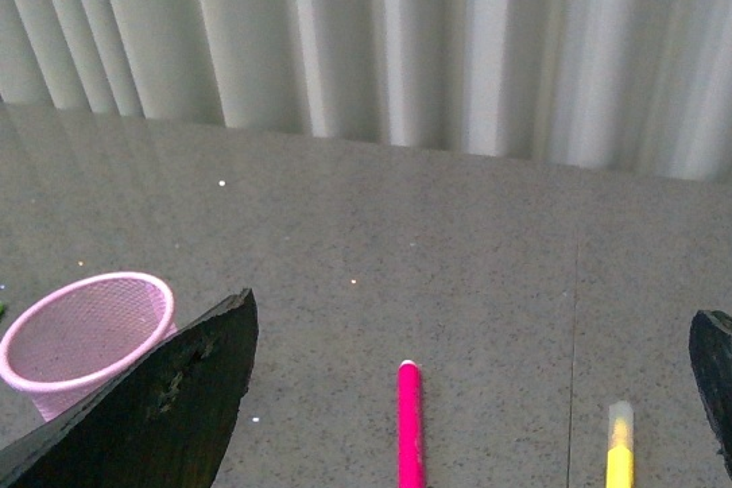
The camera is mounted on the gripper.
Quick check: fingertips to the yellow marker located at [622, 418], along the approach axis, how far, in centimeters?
That'd be 15.7 cm.
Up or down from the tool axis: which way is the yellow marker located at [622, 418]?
For pointing at the yellow marker located at [622, 418], the required vertical shift in the tool frame is down.
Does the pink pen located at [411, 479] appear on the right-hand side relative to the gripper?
No.
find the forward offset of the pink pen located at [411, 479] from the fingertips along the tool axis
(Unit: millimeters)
The pink pen located at [411, 479] is 115 mm ahead.
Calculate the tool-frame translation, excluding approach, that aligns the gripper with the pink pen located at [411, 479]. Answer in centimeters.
The alignment correction needed for the pink pen located at [411, 479] in the gripper's frame is 2.0 cm to the left and 23.2 cm down.
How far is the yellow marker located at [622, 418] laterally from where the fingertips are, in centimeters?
It's 11.8 cm to the right.
